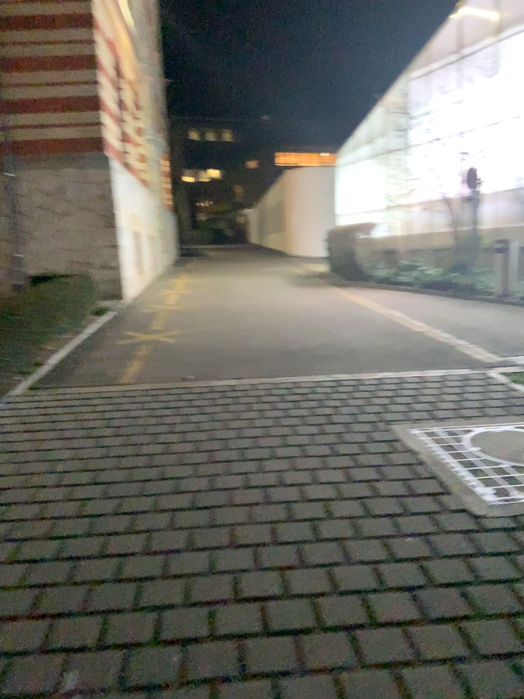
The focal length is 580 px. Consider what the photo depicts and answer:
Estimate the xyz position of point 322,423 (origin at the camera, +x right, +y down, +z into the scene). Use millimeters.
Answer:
(453, 602, 4305)

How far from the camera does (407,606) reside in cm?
221

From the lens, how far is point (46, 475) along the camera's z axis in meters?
3.48

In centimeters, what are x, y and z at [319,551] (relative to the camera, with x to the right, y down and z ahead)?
(26, 94, 261)

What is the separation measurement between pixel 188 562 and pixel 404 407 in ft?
8.48

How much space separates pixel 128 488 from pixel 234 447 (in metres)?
0.83

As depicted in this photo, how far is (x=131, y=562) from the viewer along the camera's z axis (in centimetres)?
255

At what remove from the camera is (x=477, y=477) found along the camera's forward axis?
10.8 feet

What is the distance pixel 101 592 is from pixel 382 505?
4.79 ft

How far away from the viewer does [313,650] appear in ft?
6.55

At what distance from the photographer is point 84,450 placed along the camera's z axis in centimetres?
386

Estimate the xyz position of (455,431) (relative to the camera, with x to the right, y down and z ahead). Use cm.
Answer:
(135, 62, 403)

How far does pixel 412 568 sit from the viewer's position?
246 centimetres

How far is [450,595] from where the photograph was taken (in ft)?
7.47

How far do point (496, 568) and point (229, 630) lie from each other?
117 cm

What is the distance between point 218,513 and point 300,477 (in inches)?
24.1

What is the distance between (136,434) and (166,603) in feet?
6.55

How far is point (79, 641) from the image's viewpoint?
6.76 feet
